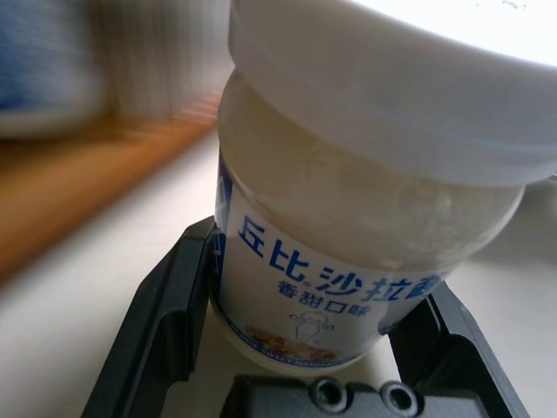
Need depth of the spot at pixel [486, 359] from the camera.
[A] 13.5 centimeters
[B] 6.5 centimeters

B

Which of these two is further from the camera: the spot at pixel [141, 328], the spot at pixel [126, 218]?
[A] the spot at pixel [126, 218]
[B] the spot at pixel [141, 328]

A

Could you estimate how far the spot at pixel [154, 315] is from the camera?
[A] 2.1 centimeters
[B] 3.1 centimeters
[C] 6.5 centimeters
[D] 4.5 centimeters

C

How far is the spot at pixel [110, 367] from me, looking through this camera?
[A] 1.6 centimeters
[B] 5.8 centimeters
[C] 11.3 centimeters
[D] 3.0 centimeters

B

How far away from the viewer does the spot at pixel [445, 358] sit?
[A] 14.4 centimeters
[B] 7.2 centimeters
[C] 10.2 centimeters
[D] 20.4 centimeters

B

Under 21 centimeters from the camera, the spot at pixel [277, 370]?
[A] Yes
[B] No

A

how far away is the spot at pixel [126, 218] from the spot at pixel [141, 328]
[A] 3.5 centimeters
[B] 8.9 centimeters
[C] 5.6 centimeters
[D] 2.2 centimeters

B

